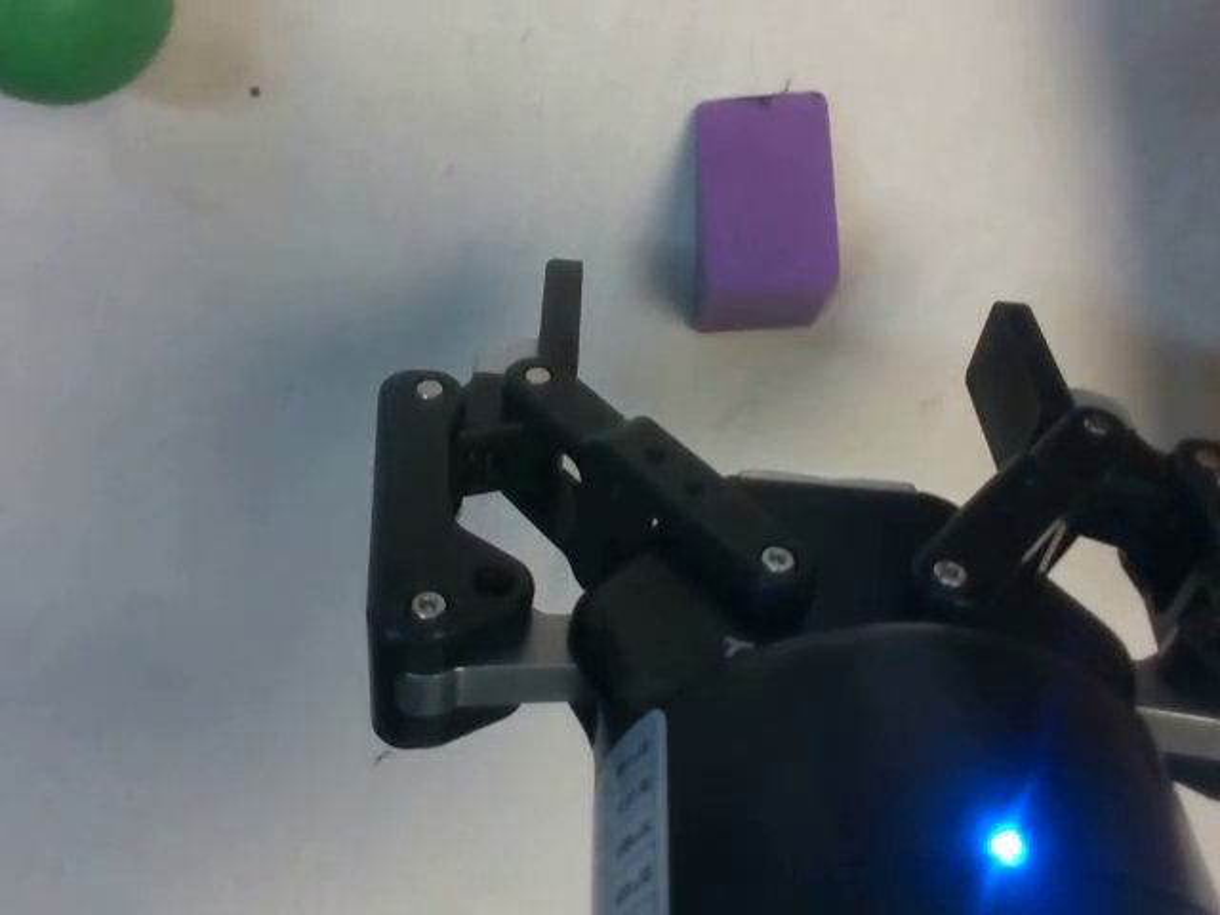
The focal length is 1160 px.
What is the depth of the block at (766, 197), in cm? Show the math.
Real span ~ 5.2 cm
Edge pixels: (766, 98), (766, 326)
Apparent span = 326 - 98 = 228 px
Distance = focal length * real span / apparent span = 1160 * 5.2 / 228 = 26.5 cm
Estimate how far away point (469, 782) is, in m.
0.390
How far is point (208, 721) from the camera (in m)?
0.365
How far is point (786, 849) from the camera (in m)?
0.102
